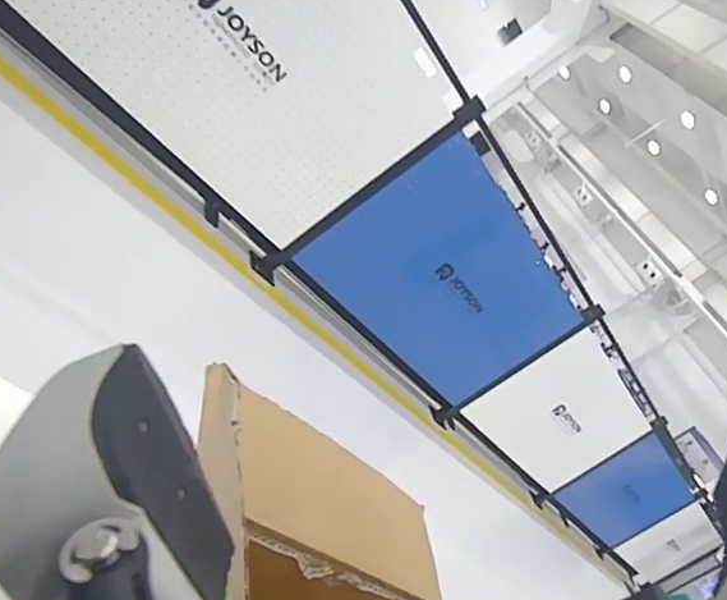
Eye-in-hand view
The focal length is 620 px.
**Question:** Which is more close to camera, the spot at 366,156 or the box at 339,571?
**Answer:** Of the spot at 366,156 and the box at 339,571, the one in front from the camera's view is the box at 339,571.

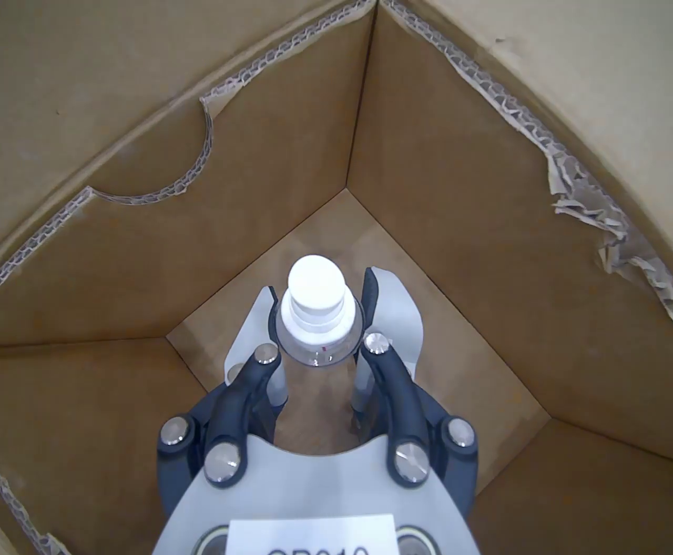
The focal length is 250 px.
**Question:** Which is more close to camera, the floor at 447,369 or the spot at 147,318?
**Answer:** Of the floor at 447,369 and the spot at 147,318, the one in front from the camera's view is the spot at 147,318.

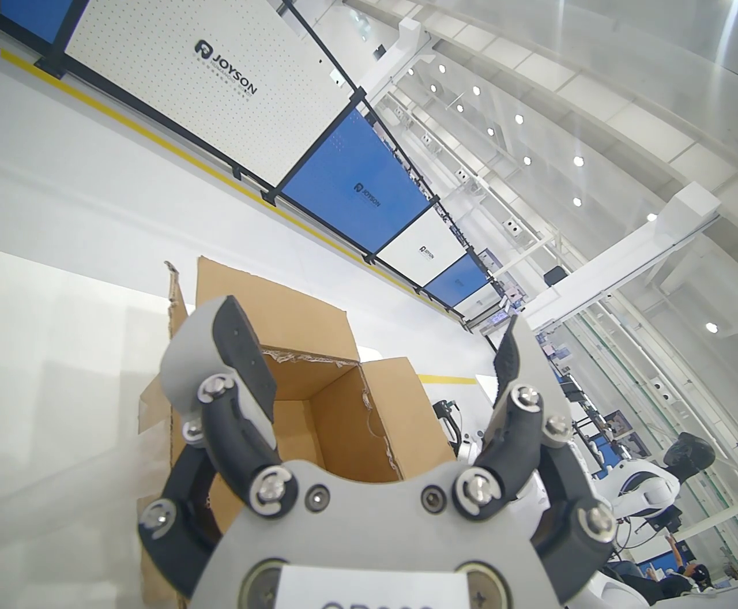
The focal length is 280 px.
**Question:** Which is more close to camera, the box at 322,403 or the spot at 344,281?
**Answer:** Of the box at 322,403 and the spot at 344,281, the one in front from the camera's view is the box at 322,403.

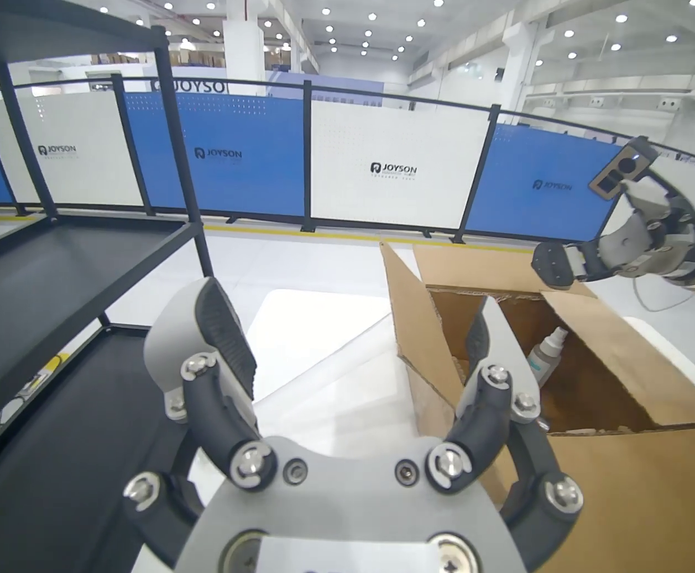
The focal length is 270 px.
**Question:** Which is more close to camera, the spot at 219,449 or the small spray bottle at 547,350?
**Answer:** Of the spot at 219,449 and the small spray bottle at 547,350, the one in front from the camera's view is the spot at 219,449.

